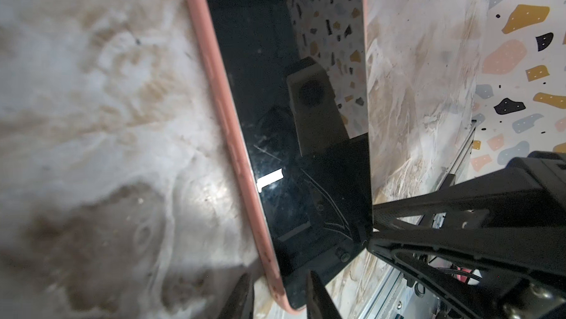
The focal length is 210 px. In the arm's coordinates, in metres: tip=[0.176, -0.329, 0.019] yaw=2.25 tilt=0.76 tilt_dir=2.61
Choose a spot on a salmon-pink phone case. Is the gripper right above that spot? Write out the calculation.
Salmon-pink phone case: at (209, 45)
Spot straight below the gripper: (270, 282)
Gap right in the picture ≈ -0.022 m
Gap up in the picture ≈ 0.089 m
Picture right, in the arm's axes = (cos(yaw), sin(yaw)) = (cos(2.25), sin(2.25)) = (-0.628, 0.778)
Picture up, in the arm's axes = (-sin(yaw), cos(yaw)) = (-0.778, -0.628)
Move = gap right · picture right + gap up · picture up = -0.022 · (-0.628, 0.778) + 0.089 · (-0.778, -0.628) = (-0.055, -0.073) m
Target = tip + move = (0.176, -0.329) + (-0.055, -0.073) = (0.121, -0.402) m
Distance to move = √((-0.055)² + (-0.073)²) = 0.091 m
Lined up (within 0.02 m)? 0.091 ≥ 0.02, so no
